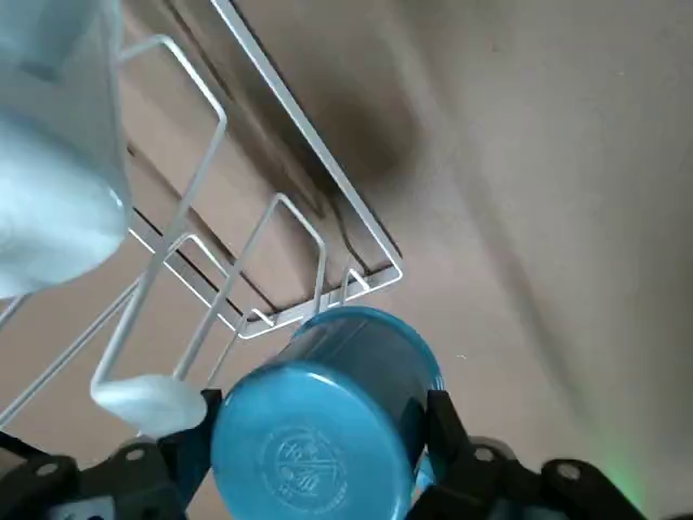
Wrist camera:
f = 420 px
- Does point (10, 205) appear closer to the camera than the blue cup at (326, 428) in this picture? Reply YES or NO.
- YES
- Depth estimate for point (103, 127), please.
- 7.6 cm
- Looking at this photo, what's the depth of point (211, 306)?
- 27.3 cm
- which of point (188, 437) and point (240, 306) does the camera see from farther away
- point (240, 306)
